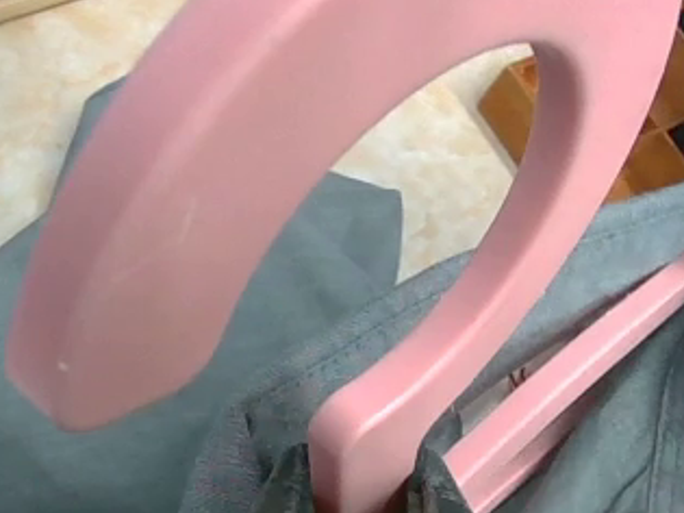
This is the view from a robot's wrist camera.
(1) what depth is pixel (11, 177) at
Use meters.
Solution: about 0.505 meters
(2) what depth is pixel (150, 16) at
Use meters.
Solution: about 0.590 meters
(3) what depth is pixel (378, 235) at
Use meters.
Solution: about 0.534 meters
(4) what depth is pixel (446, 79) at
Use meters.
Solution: about 0.648 meters
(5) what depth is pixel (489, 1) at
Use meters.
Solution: about 0.072 meters
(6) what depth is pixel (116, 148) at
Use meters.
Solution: about 0.065 meters
